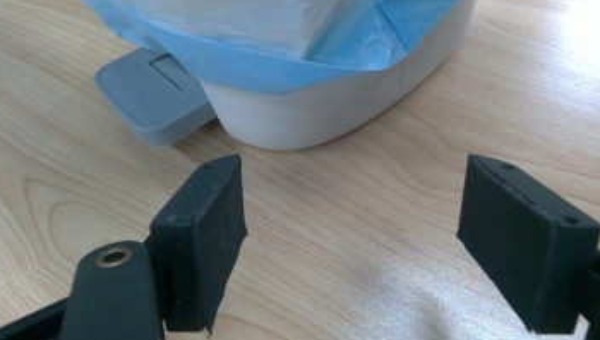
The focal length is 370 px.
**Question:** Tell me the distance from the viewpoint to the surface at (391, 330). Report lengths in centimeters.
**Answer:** 12.8 cm

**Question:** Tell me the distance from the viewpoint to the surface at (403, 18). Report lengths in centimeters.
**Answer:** 11.5 cm

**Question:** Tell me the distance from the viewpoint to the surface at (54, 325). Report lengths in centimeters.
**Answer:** 6.5 cm

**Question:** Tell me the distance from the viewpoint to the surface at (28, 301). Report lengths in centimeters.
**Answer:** 15.4 cm

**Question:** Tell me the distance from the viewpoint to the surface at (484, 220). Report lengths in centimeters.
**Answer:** 8.8 cm

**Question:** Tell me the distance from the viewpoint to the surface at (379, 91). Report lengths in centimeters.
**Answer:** 16.5 cm

